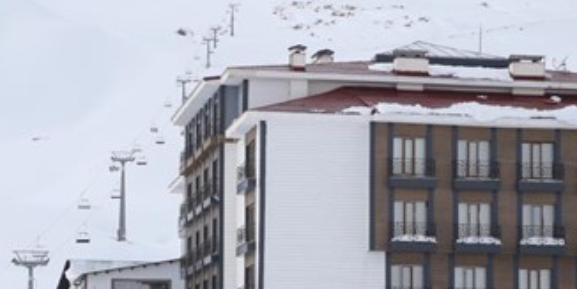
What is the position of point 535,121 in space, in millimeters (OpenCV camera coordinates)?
(9946, -927, 79254)

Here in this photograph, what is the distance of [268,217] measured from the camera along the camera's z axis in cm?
7814

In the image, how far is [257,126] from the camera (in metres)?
79.4

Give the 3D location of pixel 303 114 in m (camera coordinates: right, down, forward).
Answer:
(0.60, -1.20, 78.25)

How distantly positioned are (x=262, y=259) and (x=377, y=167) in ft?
19.3

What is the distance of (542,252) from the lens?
79.4m

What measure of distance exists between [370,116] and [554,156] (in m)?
8.01

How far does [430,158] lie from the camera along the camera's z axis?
257 ft

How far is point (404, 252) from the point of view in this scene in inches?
3081

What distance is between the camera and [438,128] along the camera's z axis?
78.7 meters

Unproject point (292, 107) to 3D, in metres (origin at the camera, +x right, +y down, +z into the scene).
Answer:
(0.18, -1.50, 79.18)

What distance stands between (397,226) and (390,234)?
49 cm

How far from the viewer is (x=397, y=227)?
7818 cm

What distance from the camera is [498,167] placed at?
79.3 meters

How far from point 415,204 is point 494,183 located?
3356 mm

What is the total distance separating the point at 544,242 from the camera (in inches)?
3123

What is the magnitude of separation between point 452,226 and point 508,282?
11.1 ft

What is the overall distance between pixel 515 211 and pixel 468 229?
2194mm
